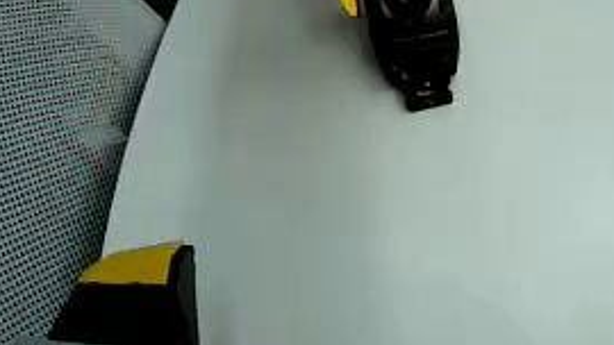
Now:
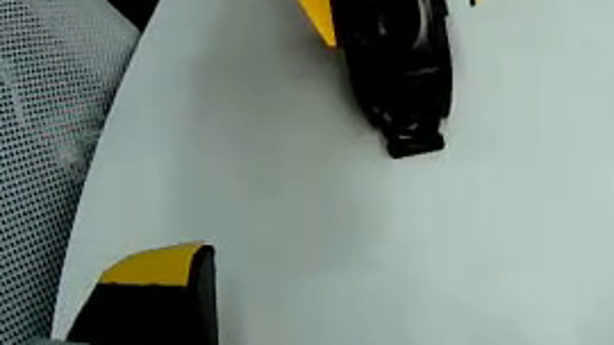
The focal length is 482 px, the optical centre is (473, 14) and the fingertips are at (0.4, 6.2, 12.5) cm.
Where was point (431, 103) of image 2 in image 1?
[443, 63]
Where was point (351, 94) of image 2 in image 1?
[372, 58]
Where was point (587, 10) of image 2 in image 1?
out of view
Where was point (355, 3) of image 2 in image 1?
out of view
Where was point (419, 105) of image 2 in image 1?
[433, 65]
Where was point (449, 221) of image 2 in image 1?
[452, 201]
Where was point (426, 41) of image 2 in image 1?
[437, 9]
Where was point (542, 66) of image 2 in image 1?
[534, 46]
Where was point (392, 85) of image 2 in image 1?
[409, 47]
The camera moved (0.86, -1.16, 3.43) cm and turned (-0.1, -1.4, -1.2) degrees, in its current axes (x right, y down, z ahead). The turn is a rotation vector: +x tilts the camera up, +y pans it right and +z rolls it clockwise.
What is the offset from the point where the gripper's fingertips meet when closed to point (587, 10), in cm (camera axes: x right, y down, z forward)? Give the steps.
In image 1: out of view, so can't triangulate
Estimated depth: about 26.0 cm
Right of the camera: about 6.3 cm
Down from the camera: about -0.2 cm
From the fingertips = (right, down, depth) - fingertips = (6.3, -0.2, 26.0) - (0.4, 6.2, 12.5) = (5.9, -6.4, 13.5) cm
Between the fingers? no
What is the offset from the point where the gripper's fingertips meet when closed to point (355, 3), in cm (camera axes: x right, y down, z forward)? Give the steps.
In image 1: out of view, so can't triangulate
Estimated depth: about 18.5 cm
Right of the camera = (x - centre x) * depth / focal length = (355 - 473) * 18.5 / 482 = -4.5 cm
Down from the camera = (y - centre y) * depth / focal length = (3 - 14) * 18.5 / 482 = -0.4 cm
From the fingertips = (right, down, depth) - fingertips = (-4.5, -0.4, 18.5) - (0.4, 6.2, 12.5) = (-4.9, -6.6, 6.0) cm
Between the fingers? no
